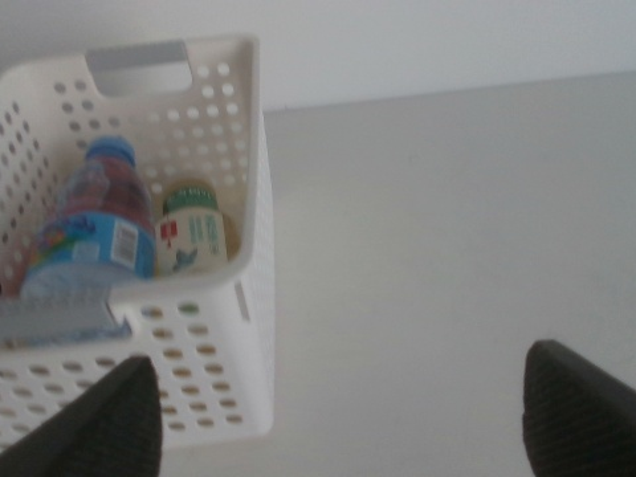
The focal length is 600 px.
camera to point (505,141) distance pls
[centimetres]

Somewhere near 54.6 centimetres.

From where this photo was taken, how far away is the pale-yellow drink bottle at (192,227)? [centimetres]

I'd say 39.1 centimetres.

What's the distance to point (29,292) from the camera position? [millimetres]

Around 325 millimetres.

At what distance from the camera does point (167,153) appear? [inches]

The depth is 19.1 inches.

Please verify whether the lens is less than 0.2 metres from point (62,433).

yes

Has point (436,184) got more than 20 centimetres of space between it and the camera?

yes

